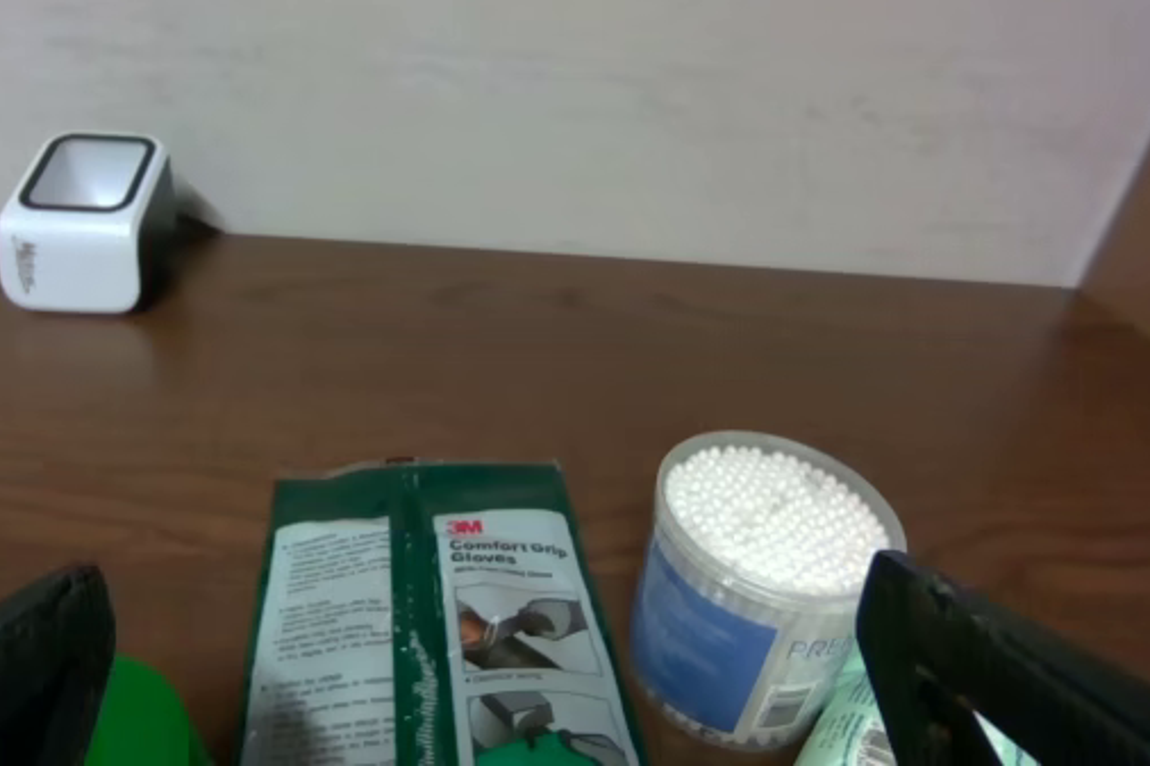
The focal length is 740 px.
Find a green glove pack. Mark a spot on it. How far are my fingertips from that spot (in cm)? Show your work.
Where the fingertips would meet: at (471, 624), depth ≈ 9.5 cm
Green glove pack: at (430, 660), depth ≈ 25.9 cm
Forward = object depth − fingertip depth = 25.9 − 9.5 = 16.4 cm
Right of the fingertips ≈ -1.5 cm
Down from the fingertips ≈ 7.3 cm
Total distance = √(forward² + right² + down²) = √(16.4² + (-1.5)² + 7.3²) = 18.0 cm
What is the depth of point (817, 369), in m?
0.495
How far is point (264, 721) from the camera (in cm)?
24.5
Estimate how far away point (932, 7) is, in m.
0.534
